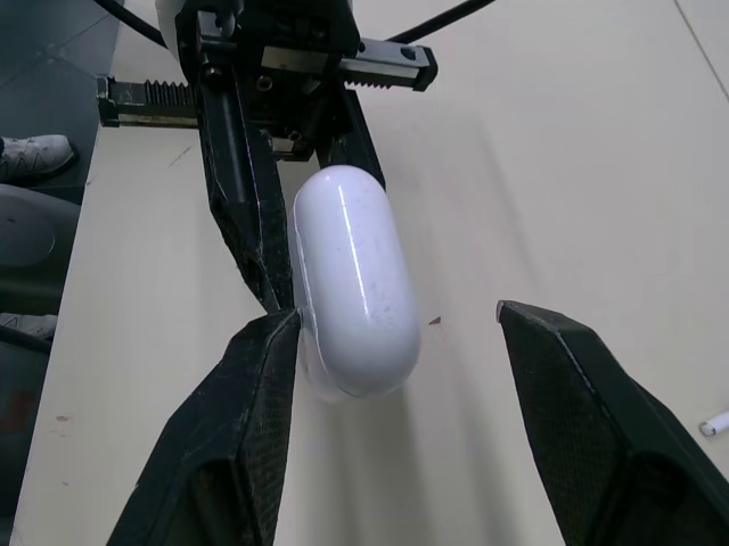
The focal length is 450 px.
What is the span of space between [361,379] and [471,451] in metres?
0.124

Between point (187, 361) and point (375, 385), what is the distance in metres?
0.129

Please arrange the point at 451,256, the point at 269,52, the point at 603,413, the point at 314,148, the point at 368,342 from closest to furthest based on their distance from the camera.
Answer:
the point at 603,413
the point at 368,342
the point at 269,52
the point at 314,148
the point at 451,256

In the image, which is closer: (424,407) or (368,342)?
(368,342)

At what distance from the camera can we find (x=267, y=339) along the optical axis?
8.1 cm

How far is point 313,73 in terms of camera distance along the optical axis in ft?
0.474

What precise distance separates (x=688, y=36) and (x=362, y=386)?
390mm

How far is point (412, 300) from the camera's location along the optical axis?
0.100 m

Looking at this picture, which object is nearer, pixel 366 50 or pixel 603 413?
pixel 603 413

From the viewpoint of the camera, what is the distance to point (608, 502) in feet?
0.206

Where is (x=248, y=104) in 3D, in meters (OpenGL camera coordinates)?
(-0.039, 0.056, -0.146)

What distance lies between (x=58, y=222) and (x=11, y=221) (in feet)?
0.116

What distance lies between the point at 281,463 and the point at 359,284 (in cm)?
3.8

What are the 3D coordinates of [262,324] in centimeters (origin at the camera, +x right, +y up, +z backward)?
(-2.0, -1.0, -8.8)

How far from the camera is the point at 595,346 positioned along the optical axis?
0.074 m

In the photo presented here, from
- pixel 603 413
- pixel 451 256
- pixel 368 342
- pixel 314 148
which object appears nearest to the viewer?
pixel 603 413

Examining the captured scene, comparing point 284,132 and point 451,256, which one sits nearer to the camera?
point 284,132

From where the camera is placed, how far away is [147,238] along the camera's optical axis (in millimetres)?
213

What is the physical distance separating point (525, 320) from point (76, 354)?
188 mm

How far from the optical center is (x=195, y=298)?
205 mm

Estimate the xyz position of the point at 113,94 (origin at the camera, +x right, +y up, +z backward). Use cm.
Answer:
(-11.8, 8.4, -20.5)

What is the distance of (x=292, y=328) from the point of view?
93 mm

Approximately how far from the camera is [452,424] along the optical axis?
0.641 feet
